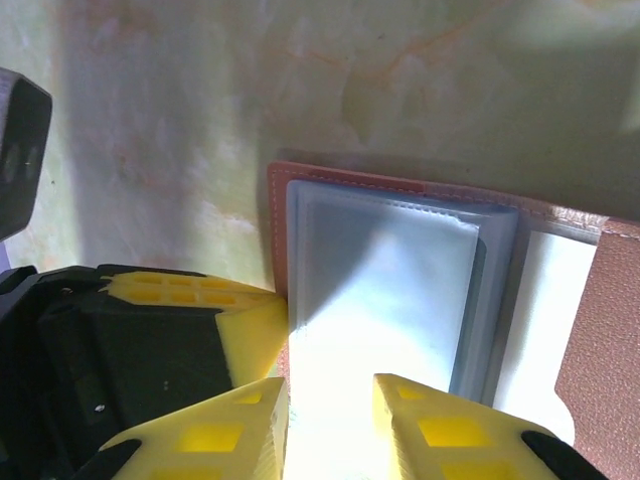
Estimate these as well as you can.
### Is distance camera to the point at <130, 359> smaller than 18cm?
Yes.

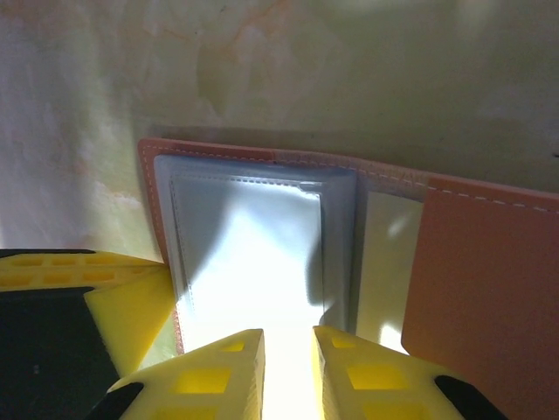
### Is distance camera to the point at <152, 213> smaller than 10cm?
No.

